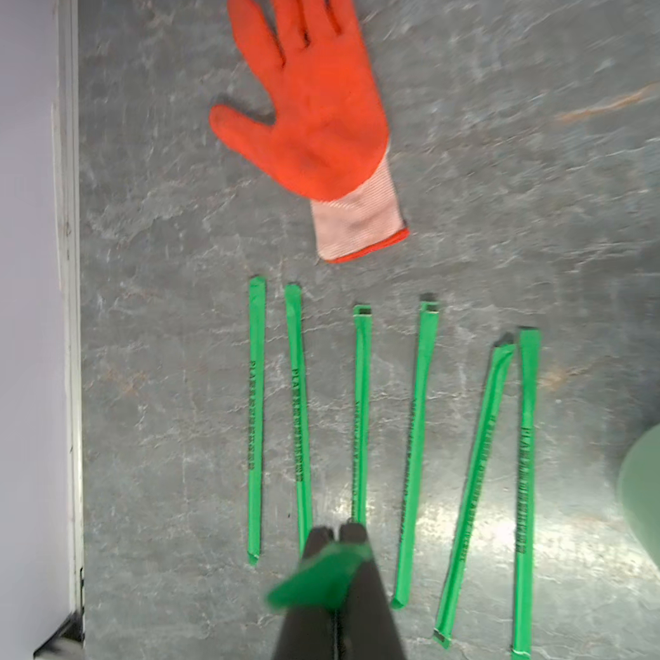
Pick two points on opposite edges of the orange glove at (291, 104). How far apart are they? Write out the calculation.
Physical size ≈ 13.0 cm
Edge pixels: (212, 127), (374, 81)
Size in the image = √((374 - 212)² + (127 - 81)²) = 168 px
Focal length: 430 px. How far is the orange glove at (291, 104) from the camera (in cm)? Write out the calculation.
Depth = focal length · physical size / size in the image = 430 · 13.0 / 168 = 33.3 cm
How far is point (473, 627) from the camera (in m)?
0.34
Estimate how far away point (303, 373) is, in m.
0.35
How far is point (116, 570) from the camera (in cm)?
42.5
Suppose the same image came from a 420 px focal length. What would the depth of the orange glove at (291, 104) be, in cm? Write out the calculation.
Depth = focal length · physical size / size in the image = 420 · 13.0 / 168 = 32.5 cm
